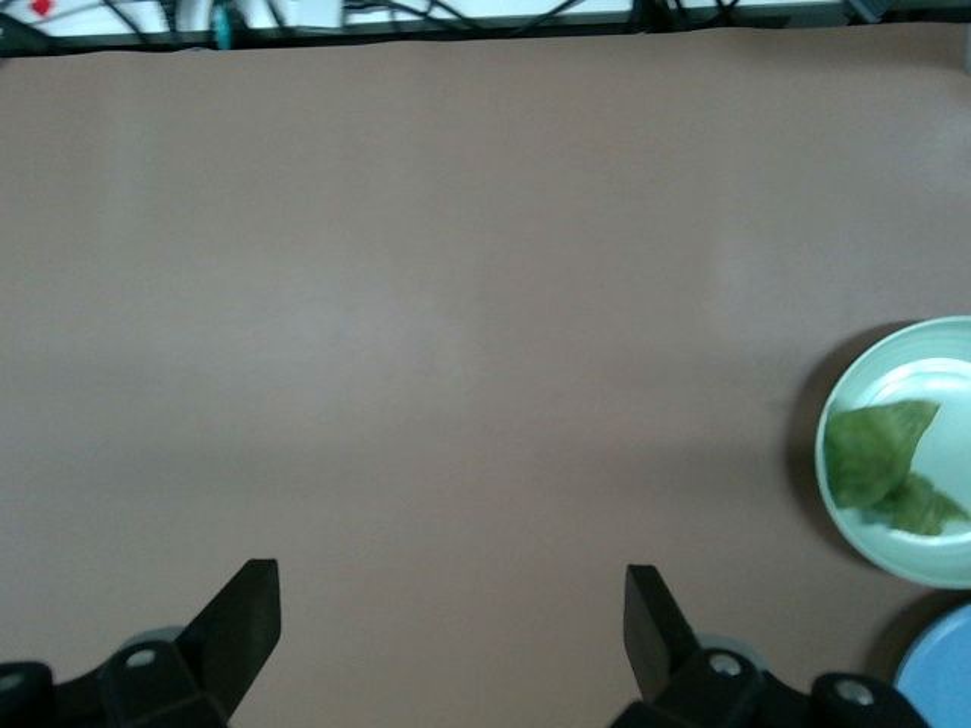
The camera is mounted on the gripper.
- does the tool need to go right to center on the plate at (921,363)
True or false?
- True
- does the tool need to go right to center on the leaf at (871,440)
True or false?
- True
- I need the approach-axis distance from the fingertips to the plate at (921,363). Report lengths in cm. Spell it out.
- Twenty-eight centimetres
- How far should the fingers shift up or down, in the wrist frame, to be in line with the plate at (921,363) in cm? Spell it out.
- Up four centimetres
- How far away does the leaf at (871,440) sit from the point where this was shot in cm? Spell it out.
- Forty-one centimetres
